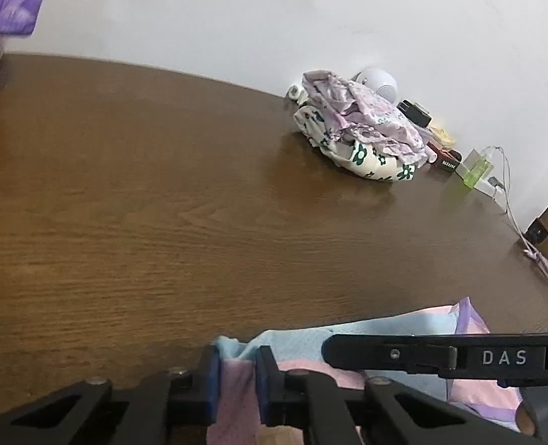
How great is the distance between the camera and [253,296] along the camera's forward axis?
0.238 meters

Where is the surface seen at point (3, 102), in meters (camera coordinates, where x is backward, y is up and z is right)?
(-0.279, 0.126, -0.254)

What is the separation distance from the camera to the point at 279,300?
0.246 m

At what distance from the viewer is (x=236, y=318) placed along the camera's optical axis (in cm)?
21.7

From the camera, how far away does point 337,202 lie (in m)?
0.404

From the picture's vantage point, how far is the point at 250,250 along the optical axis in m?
0.271

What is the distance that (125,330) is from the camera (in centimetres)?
17.5

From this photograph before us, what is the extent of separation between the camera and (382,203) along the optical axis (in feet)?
1.542

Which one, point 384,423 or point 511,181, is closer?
point 384,423

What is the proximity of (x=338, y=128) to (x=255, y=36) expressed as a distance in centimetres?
24.1

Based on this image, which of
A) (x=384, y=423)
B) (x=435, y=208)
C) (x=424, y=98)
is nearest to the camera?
(x=384, y=423)

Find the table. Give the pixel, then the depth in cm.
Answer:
(147, 225), 24.3 cm

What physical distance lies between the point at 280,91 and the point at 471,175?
0.569 m

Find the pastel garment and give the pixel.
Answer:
(373,327)

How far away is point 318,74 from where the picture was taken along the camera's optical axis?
0.475 meters

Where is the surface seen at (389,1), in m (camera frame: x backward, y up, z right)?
(-0.596, 0.421, 0.223)

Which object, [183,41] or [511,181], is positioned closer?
[183,41]

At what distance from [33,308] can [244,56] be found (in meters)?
0.522

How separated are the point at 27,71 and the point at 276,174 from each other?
1.046ft
